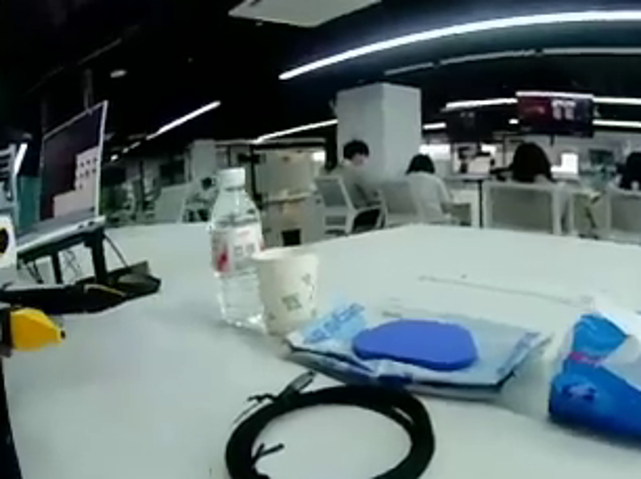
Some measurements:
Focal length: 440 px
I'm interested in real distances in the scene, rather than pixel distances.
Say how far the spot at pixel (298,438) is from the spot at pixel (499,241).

84.3 centimetres

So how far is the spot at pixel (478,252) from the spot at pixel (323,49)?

439.5 centimetres

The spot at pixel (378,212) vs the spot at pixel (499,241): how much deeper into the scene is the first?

254.4 centimetres

